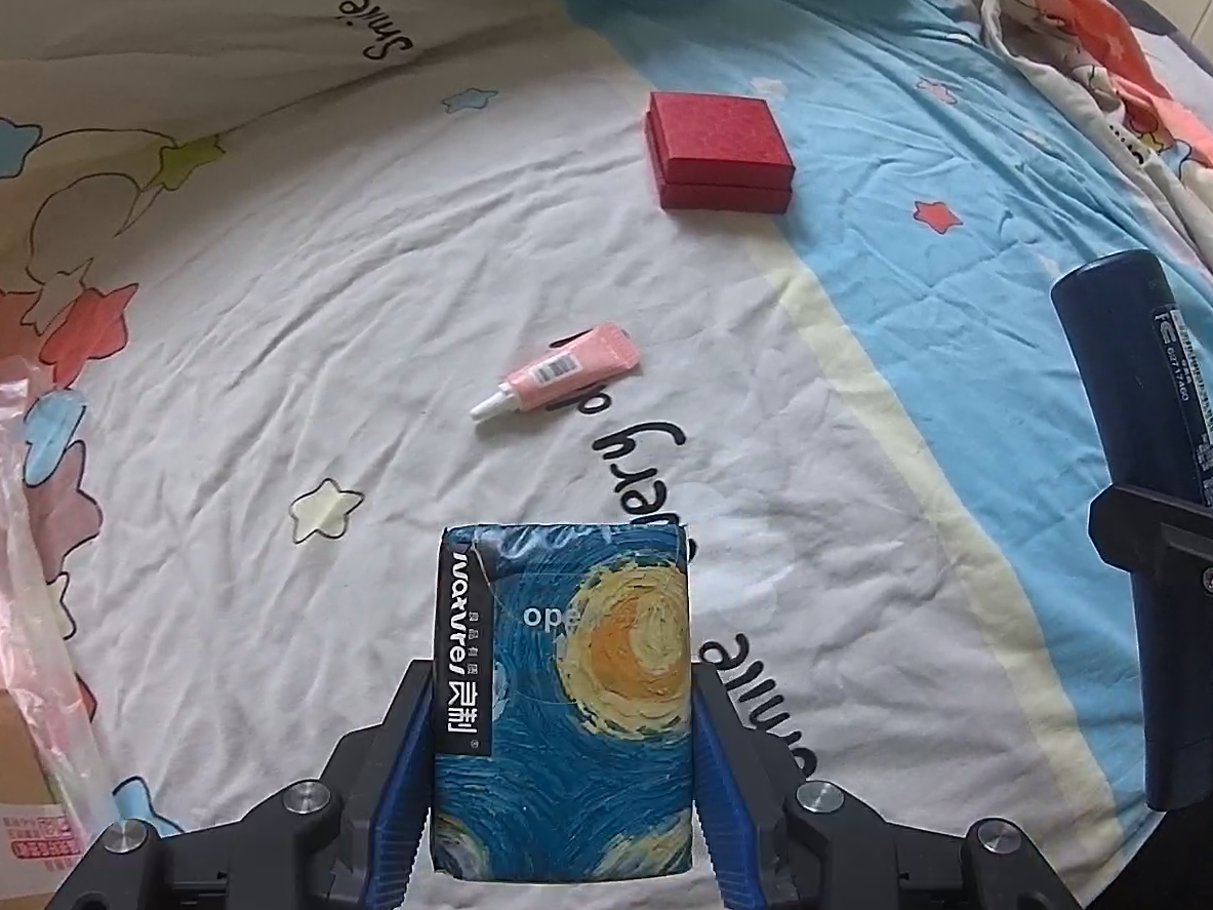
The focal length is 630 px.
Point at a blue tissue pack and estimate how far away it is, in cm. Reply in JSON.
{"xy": [562, 698], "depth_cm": 10.0}
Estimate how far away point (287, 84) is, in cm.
32.4
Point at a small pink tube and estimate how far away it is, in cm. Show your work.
Location: (559, 370)
Opposite edges: (469, 417), (633, 341)
Size in pixels = √((633 − 469)² + (417 − 341)²) = 181 px
Real size ≈ 7.9 cm
Distance = focal length × real size / size in pixels = 630 × 7.9 / 181 = 27.5 cm
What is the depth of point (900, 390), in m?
0.26
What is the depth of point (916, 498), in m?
0.24
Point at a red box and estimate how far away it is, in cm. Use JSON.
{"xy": [719, 151], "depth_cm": 27.0}
